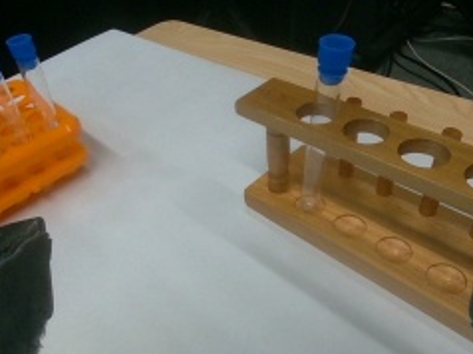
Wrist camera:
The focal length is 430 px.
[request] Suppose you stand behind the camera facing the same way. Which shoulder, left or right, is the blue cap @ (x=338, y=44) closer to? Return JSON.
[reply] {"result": "right"}
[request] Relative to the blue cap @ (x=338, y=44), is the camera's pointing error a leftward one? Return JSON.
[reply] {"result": "yes"}
